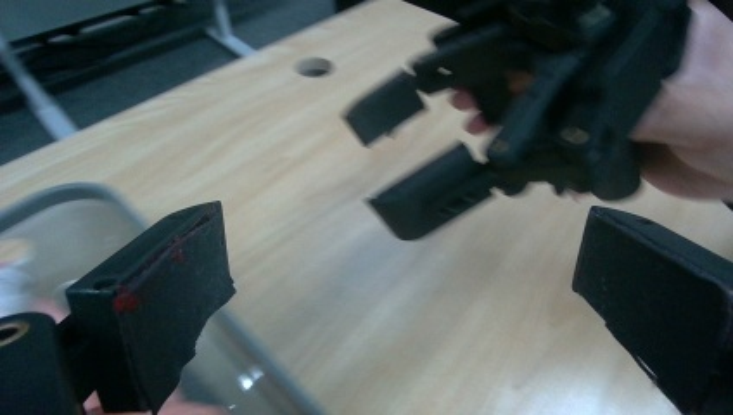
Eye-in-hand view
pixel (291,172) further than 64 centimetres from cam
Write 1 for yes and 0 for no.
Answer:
0
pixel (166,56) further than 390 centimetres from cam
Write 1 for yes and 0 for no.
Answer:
0
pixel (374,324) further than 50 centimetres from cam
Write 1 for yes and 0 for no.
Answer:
0
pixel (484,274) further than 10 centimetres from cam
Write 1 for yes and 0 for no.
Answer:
1
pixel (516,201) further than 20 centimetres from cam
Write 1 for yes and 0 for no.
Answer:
1
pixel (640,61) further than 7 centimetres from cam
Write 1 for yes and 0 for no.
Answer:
1
